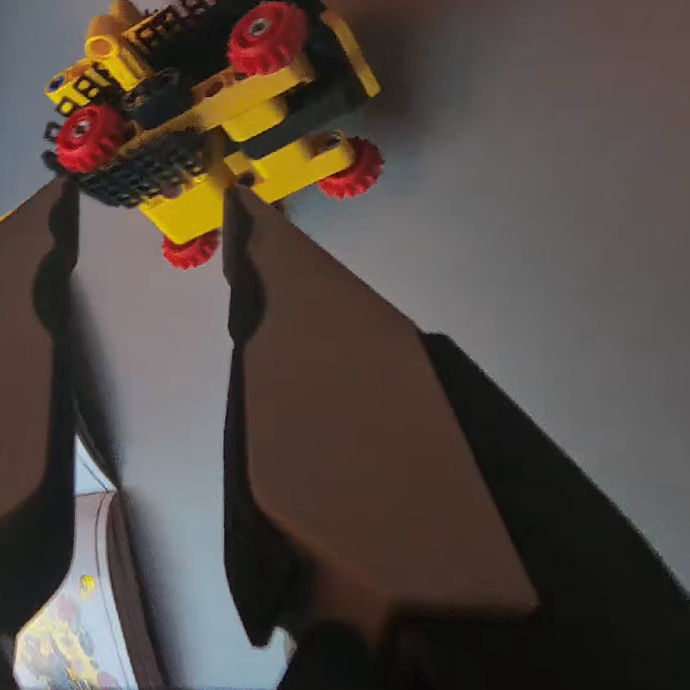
how far away is the spot at x=176, y=64 from the camera in this shot
Reply in plain English.
Answer:
Roughly 16 centimeters from the viewpoint.
how far away is the spot at x=261, y=547 from the camera in this shot
Reply in plain English.
Answer:
Roughly 7 centimeters from the viewpoint.
how far away is the spot at x=237, y=147 from the camera in this shot
Reply in plain English.
Answer:
Roughly 17 centimeters from the viewpoint.
how far away is the spot at x=309, y=224 from the camera in this shot
Reply in plain English.
Answer:
Roughly 21 centimeters from the viewpoint.
how far away is the spot at x=511, y=85 from the camera in this shot
Reply in plain English.
Answer:
Roughly 18 centimeters from the viewpoint.
